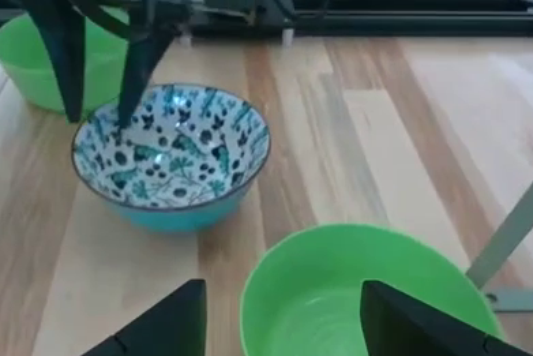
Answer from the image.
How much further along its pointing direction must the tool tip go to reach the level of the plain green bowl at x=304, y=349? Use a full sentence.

The remaining forward travel before the fingers are even with the plain green bowl at x=304, y=349 is 0.103 metres.

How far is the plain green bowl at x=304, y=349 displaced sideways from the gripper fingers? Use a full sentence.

In the left-right direction, the plain green bowl at x=304, y=349 is displaced from the claw by 0.023 metres to the right.

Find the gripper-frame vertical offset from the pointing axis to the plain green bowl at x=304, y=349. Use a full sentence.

Aligning the fingers with the plain green bowl at x=304, y=349, as seen in the wrist camera, takes a vertical move of 0.092 metres down.

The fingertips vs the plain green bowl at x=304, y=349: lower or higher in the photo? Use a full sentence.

The fingertips are higher in the photo.

